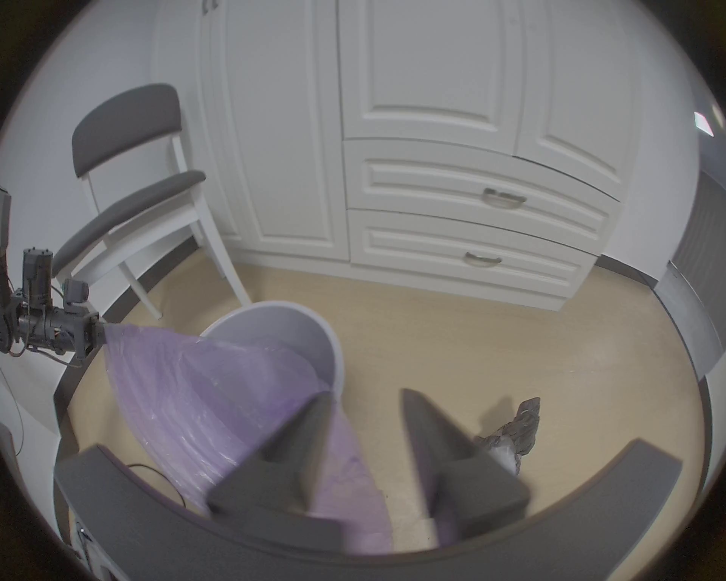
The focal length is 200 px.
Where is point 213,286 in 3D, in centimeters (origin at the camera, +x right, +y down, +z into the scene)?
(-61.7, -1.8, 69.0)

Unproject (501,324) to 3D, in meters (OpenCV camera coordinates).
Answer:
(0.433, 0.104, 0.530)

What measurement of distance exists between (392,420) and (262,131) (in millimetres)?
779

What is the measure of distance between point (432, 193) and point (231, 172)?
0.62 metres

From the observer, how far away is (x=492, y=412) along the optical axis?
1.145ft

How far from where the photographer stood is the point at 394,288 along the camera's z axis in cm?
66.4

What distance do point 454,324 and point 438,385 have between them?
0.20 m

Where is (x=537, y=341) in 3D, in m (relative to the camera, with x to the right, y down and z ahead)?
(0.540, 0.156, 0.472)

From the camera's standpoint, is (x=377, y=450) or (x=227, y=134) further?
(x=227, y=134)

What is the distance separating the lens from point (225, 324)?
262mm

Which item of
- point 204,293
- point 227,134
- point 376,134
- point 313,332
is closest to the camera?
point 313,332

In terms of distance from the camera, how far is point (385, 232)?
539mm

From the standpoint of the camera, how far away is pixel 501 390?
15.12 inches

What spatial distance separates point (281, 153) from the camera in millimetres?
442

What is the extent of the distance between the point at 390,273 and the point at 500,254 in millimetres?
340

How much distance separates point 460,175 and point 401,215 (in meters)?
0.18

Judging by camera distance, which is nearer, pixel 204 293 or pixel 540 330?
pixel 540 330

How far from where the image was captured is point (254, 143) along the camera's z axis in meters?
0.43

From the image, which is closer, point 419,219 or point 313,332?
point 313,332

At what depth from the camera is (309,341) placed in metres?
0.31

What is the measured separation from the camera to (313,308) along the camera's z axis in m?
0.60

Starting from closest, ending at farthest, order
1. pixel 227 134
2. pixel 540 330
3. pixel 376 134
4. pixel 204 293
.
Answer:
pixel 376 134 → pixel 227 134 → pixel 540 330 → pixel 204 293

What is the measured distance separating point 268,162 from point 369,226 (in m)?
0.35
